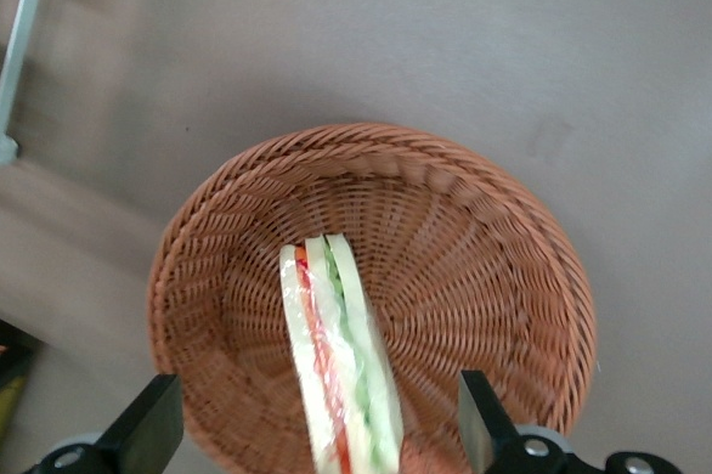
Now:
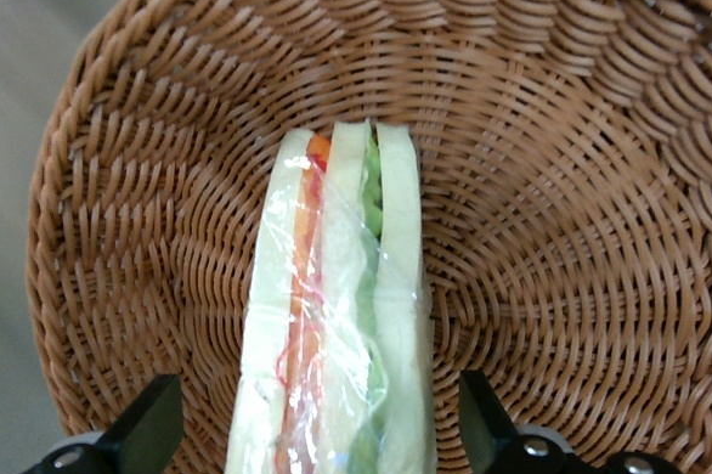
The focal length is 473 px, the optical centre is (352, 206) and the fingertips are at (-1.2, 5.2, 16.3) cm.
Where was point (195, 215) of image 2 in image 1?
[234, 300]
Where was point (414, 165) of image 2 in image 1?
[349, 257]
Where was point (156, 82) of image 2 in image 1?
[202, 240]
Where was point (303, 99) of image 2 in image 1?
[281, 224]
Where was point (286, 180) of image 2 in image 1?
[289, 277]
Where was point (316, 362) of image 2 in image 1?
[331, 360]
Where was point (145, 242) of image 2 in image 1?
[208, 323]
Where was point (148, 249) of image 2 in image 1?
[210, 326]
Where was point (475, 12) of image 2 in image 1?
[361, 167]
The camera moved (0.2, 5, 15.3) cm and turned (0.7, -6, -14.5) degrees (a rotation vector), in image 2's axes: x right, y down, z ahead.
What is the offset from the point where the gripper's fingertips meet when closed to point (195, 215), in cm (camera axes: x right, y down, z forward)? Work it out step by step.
Match in image 1: (234, 300)
Lens distortion: small
Without the rotation = (234, 300) rotated by (-0.7, 6, 14.5) degrees = (265, 278)
Shift in x = 265 − 195 = 70 px
Pixels from centre = 265 − 352 = -87 px
Depth = (focal length × move right − pixels from centre × move ahead) ÷ shift = (473 × 0.2 − (-87) × 15.3) ÷ 70 = (94.6 − (-1331.1)) ÷ 70 = 1425.7 ÷ 70 = 20.4 cm
Right of the camera = (x − centre x) × depth ÷ focal length = (195 − 352) × 20.4 ÷ 473 = -6.8 cm
Down from the camera = (y − centre y) × depth ÷ focal length = (215 − 206) × 20.4 ÷ 473 = 0.4 cm
From the fingertips = (right, down, depth) − fingertips = (-6.8, 0.4, 20.4) − (-1.2, 5.2, 16.3) = (-5.6, -4.8, 4.1) cm
Between the fingers? no
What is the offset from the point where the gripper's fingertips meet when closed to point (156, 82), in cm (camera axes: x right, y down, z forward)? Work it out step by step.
Match in image 1: (202, 240)
Lens distortion: small
Without the rotation = (202, 240) rotated by (-0.7, 6, 14.5) degrees = (250, 213)
Shift in y = 213 − 82 = 131 px
Pixels from centre = 213 − 206 = 7 px
Depth = (focal length × move down − pixels from centre × move ahead) ÷ shift = (473 × 5 − 7 × 15.3) ÷ 131 = (2365 − 107.1) ÷ 131 = 2257.9 ÷ 131 = 17.2 cm
Right of the camera = (x − centre x) × depth ÷ focal length = (156 − 352) × 17.2 ÷ 473 = -7.1 cm
Down from the camera = (y − centre y) × depth ÷ focal length = (82 − 206) × 17.2 ÷ 473 = -4.5 cm
From the fingertips = (right, down, depth) − fingertips = (-7.1, -4.5, 17.2) − (-1.2, 5.2, 16.3) = (-5.9, -9.7, 0.9) cm
Between the fingers? no
